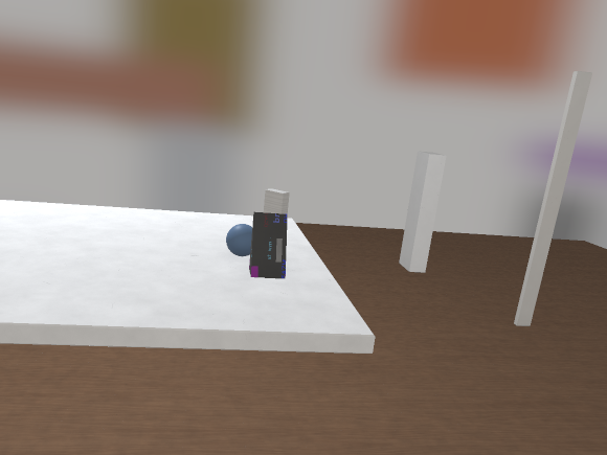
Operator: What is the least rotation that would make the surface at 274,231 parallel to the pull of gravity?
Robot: about 24°
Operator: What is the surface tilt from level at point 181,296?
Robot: about 0°
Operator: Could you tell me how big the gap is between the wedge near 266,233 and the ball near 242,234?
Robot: about 5 centimetres
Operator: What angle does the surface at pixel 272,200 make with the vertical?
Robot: about 0°
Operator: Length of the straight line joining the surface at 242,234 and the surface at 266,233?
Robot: about 8 centimetres
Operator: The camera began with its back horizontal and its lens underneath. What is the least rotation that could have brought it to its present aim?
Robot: about 77°
